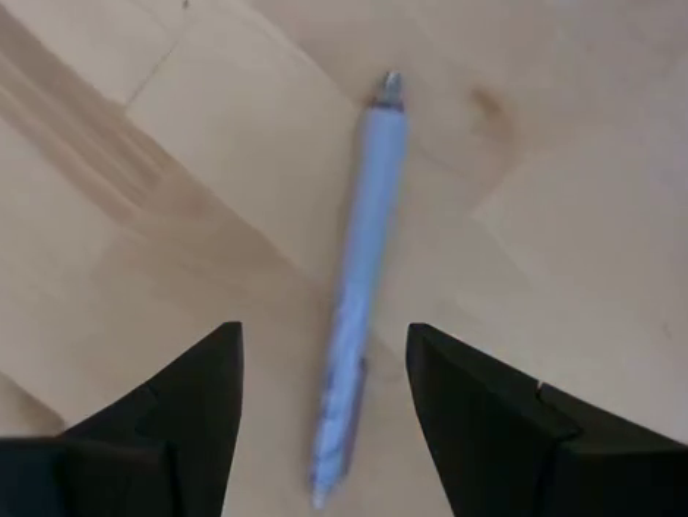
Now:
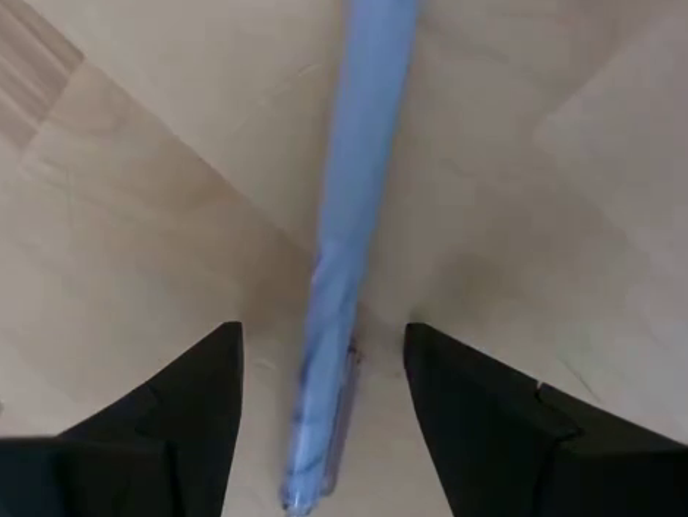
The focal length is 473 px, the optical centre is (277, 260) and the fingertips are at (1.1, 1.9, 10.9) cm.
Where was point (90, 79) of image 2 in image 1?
[179, 177]
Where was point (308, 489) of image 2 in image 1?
[330, 471]
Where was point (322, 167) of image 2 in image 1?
[344, 241]
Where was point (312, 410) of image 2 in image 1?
[335, 408]
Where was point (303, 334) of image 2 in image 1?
[329, 351]
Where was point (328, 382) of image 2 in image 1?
[347, 386]
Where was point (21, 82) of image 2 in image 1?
[124, 177]
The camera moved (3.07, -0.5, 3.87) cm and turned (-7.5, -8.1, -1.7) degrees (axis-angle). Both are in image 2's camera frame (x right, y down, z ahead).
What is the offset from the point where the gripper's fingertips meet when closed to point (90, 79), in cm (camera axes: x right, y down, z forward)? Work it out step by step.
Match in image 1: (179, 177)
Lens distortion: small
Corrected for the turn = (179, 177) rotated by (7.5, 8.1, 1.7) degrees = (249, 111)
Shift in x = 249 - 90 = 159 px
Pixels from centre = 249 - 277 = -28 px
Depth = (focal length * move right - pixels from centre * move ahead) / shift = (473 * 3.07 - (-28) * 3.87) / 159 = (1452.11 - (-108.36)) / 159 = 1560.47 / 159 = 9.8 cm
Right of the camera = (x - centre x) * depth / focal length = (90 - 277) * 9.8 / 473 = -3.9 cm
Down from the camera = (y - centre y) * depth / focal length = (79 - 260) * 9.8 / 473 = -3.8 cm
Offset = (right, down, depth) - fingertips = (-3.9, -3.8, 9.8) - (1.1, 1.9, 10.9) = (-5.0, -5.7, -1.1) cm
If I closed now, would that point be between the fingertips? no
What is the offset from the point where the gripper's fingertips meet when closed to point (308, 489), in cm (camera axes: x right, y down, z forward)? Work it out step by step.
Match in image 1: (330, 471)
Lens distortion: small
Corrected for the turn = (330, 471) rotated by (7.5, 8.1, 1.7) degrees = (390, 407)
Shift in x = 390 - 308 = 82 px
Pixels from centre = 390 - 277 = 113 px
Depth = (focal length * move right - pixels from centre * move ahead) / shift = (473 * 3.07 - 113 * 3.87) / 82 = (1452.11 - 437.31) / 82 = 1014.8 / 82 = 12.4 cm
Right of the camera = (x - centre x) * depth / focal length = (308 - 277) * 12.4 / 473 = 0.8 cm
Down from the camera = (y - centre y) * depth / focal length = (489 - 260) * 12.4 / 473 = 6.0 cm
Offset = (right, down, depth) - fingertips = (0.8, 6.0, 12.4) - (1.1, 1.9, 10.9) = (-0.3, 4.1, 1.5) cm
If I closed now, would that point be between the fingertips? no
